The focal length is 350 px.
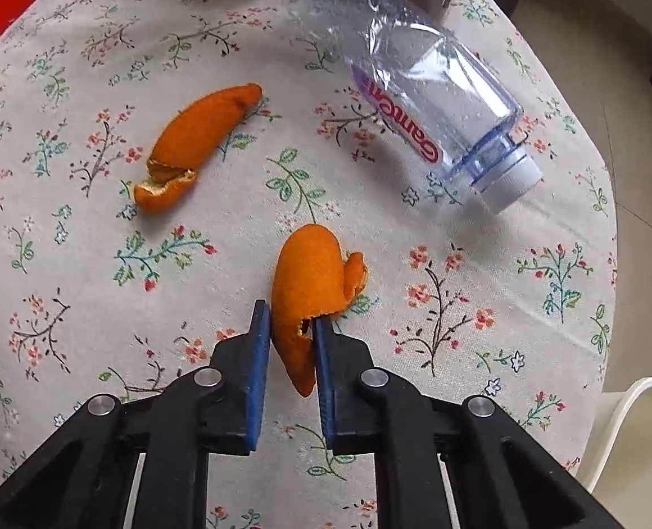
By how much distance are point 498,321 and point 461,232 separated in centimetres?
4.7

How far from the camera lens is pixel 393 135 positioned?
170 millimetres

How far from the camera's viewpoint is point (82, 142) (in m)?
0.161

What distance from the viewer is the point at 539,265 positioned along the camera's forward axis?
6.25 inches

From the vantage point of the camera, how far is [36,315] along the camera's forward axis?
5.48 inches

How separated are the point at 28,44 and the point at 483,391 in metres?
0.439

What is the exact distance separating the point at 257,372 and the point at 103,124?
0.177 m

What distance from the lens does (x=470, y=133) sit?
0.129 metres

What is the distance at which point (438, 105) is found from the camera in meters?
0.131

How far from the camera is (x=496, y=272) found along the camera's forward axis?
15.7 cm

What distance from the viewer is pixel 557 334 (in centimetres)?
15.1

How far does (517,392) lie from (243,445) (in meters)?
0.138

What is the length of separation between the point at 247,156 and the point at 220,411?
12.7cm

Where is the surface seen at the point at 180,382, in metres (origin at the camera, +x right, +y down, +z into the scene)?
(-0.035, 0.030, 0.076)

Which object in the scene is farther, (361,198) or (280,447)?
(361,198)

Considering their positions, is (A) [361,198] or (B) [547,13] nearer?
(A) [361,198]

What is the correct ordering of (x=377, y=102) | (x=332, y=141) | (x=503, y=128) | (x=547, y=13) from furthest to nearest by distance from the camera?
(x=547, y=13)
(x=332, y=141)
(x=377, y=102)
(x=503, y=128)

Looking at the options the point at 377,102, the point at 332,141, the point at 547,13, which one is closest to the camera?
the point at 377,102

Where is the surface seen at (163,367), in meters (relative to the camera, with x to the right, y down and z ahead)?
(-0.071, 0.048, 0.139)

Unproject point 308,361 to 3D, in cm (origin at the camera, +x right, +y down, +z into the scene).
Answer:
(-0.5, 3.4, 11.7)

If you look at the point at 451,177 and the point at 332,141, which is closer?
the point at 451,177

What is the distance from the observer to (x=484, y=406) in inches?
2.88

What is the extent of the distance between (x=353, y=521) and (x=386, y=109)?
191 mm
